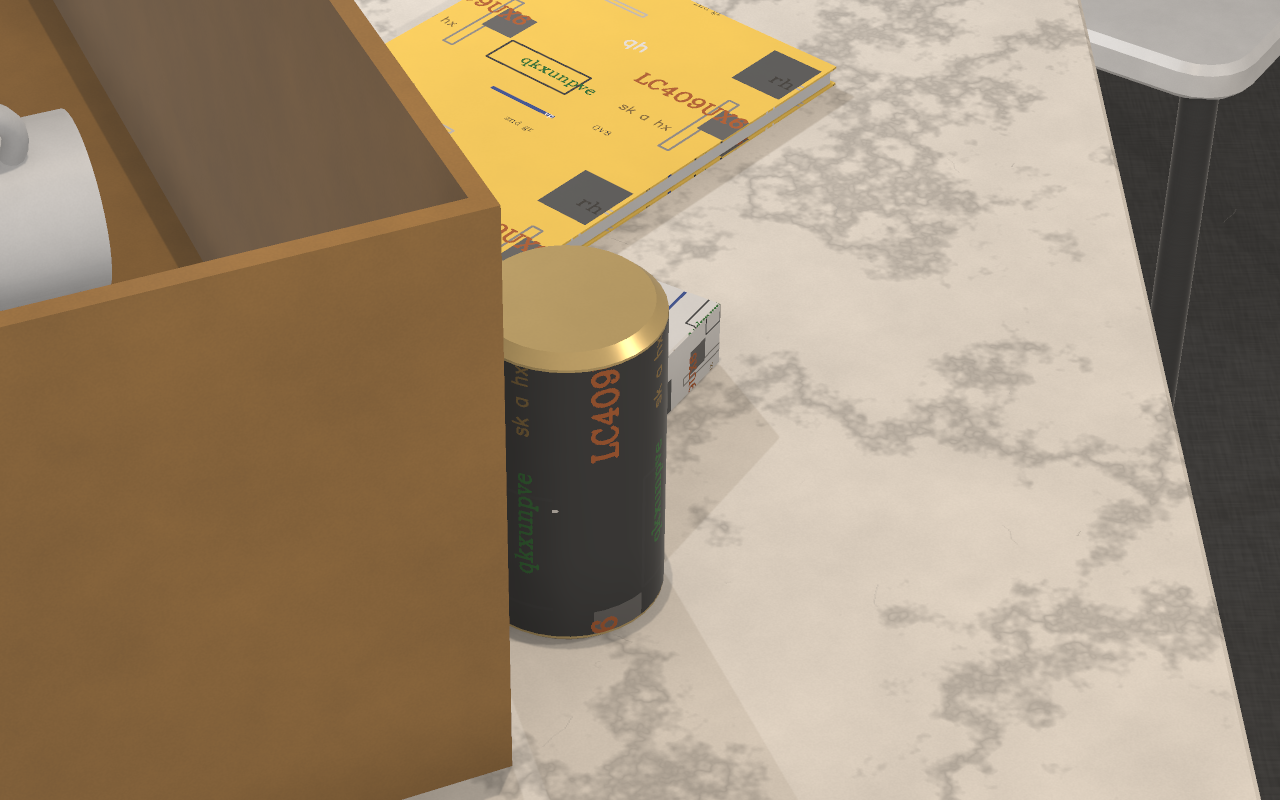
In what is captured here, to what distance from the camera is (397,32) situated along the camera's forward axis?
137.0 cm

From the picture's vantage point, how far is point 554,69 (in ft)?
4.37

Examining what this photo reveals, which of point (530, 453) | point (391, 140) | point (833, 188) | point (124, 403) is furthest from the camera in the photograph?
point (833, 188)

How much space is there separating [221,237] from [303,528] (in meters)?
0.29

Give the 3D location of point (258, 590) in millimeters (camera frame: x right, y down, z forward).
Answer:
(-112, 56, 931)

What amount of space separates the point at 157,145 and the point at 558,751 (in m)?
0.35

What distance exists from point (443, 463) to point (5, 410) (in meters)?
0.14

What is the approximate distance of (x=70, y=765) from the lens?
941 millimetres

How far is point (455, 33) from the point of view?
53.27 inches

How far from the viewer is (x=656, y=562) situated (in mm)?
1068

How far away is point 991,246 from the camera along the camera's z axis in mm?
1250

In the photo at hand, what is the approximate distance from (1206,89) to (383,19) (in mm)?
1026

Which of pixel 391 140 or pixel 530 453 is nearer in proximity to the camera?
pixel 391 140

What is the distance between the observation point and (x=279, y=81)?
105.1 centimetres

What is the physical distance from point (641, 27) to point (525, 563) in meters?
0.38

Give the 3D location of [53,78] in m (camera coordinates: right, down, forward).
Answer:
(-0.247, -0.135, 1.333)

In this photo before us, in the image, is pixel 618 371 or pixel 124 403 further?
pixel 618 371

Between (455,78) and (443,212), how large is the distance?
451mm

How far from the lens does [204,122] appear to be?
1169 mm

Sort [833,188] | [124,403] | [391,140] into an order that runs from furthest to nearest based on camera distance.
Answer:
1. [833,188]
2. [391,140]
3. [124,403]

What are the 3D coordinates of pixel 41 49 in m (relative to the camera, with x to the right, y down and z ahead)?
(-0.255, -0.150, 1.351)

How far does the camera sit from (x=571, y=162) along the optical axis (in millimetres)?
1277
